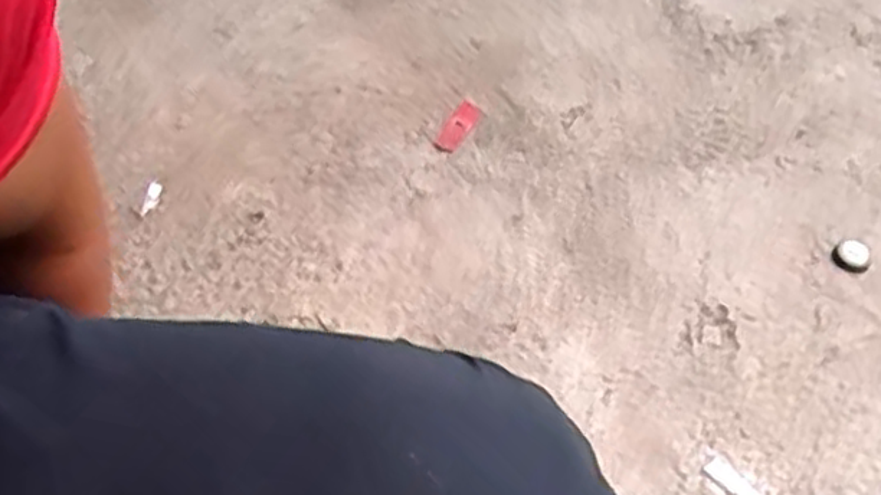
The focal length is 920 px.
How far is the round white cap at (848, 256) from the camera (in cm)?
112.9
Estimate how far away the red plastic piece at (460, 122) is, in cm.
124.2
